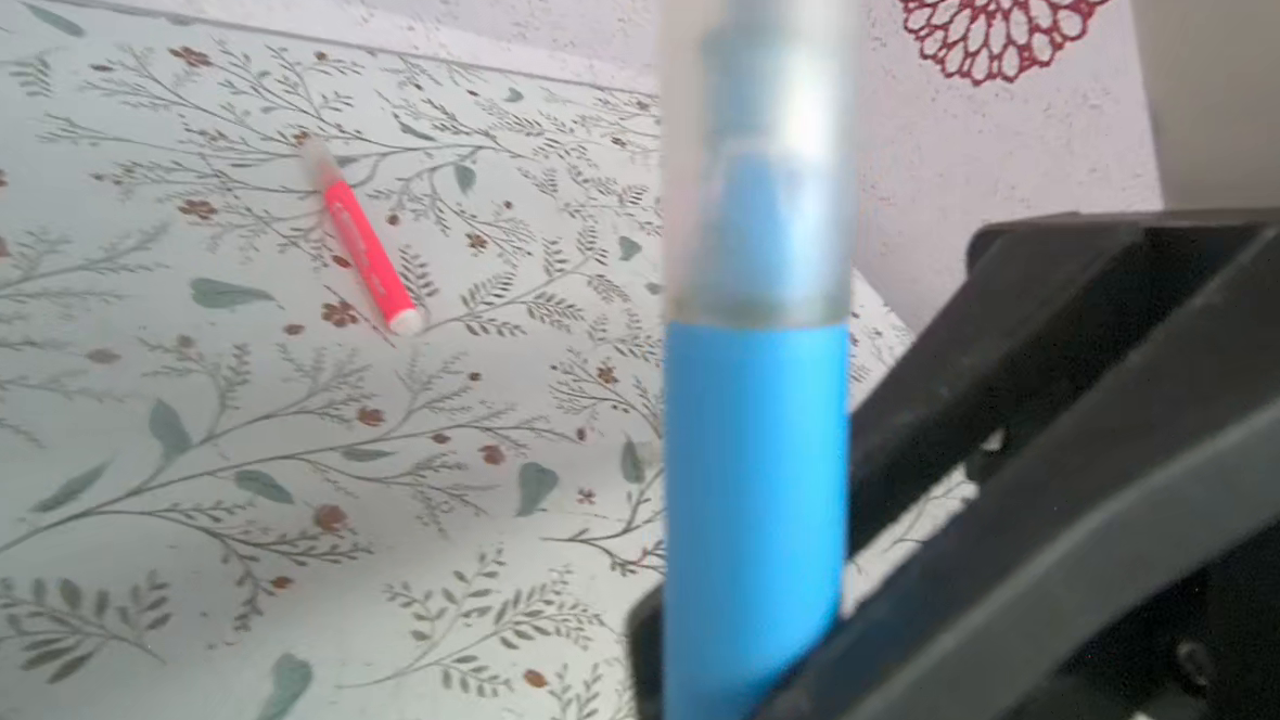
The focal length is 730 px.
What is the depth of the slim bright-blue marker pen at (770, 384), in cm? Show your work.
True size ≈ 1.4 cm
Endpoints: (664, 385), (846, 384)
Size in pixels = √((846 − 664)² + (385 − 384)²) = 182 px
Distance = focal length × true size ÷ size in pixels = 730 × 1.4 ÷ 182 = 5.6 cm
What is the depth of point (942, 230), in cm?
72.8
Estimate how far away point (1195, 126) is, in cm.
10.2
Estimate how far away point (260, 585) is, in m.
0.267
